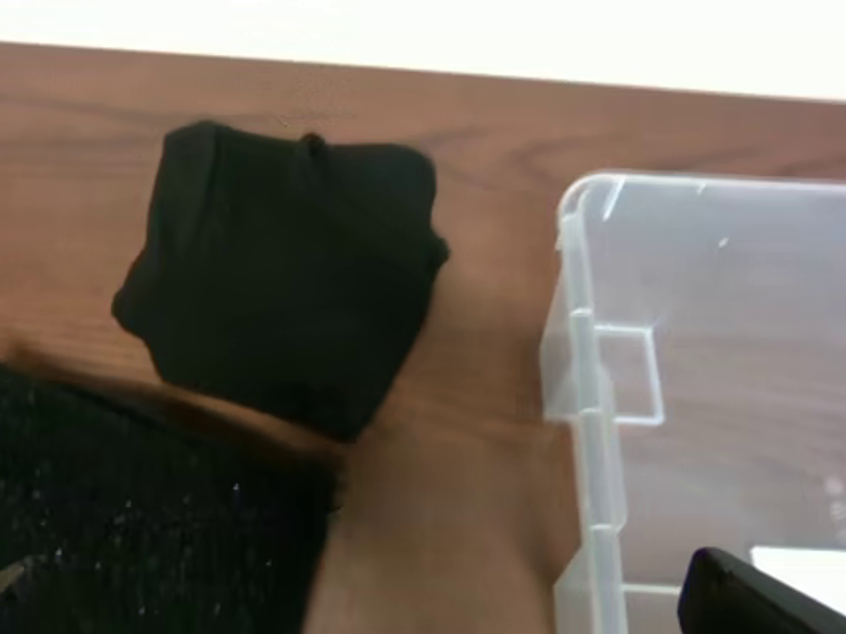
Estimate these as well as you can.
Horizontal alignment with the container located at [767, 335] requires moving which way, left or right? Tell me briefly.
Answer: It's right for the container located at [767, 335].
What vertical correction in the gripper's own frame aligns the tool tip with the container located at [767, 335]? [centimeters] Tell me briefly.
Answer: The gripper should go 10.8 centimetres down.
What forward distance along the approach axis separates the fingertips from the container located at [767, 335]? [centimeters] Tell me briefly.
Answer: 33.3 centimetres.
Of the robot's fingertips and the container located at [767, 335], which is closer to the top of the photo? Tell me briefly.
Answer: The container located at [767, 335] is nearer the top of the photo than the robot's fingertips.
